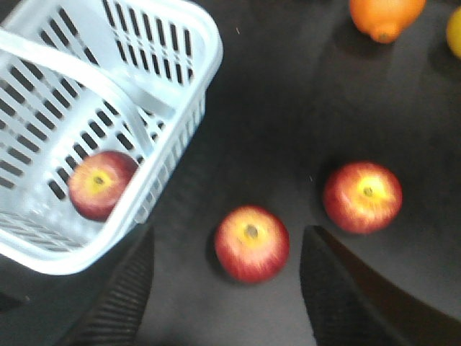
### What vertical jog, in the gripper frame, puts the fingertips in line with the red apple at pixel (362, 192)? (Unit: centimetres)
Down 10cm.

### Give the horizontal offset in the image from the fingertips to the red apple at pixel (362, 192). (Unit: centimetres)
Right 14cm.

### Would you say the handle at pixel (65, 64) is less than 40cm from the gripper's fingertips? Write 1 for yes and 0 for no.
1

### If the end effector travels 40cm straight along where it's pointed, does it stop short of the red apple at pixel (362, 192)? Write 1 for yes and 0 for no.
0

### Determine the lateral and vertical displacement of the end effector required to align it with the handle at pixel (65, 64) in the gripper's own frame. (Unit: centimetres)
Left 10cm, up 5cm.

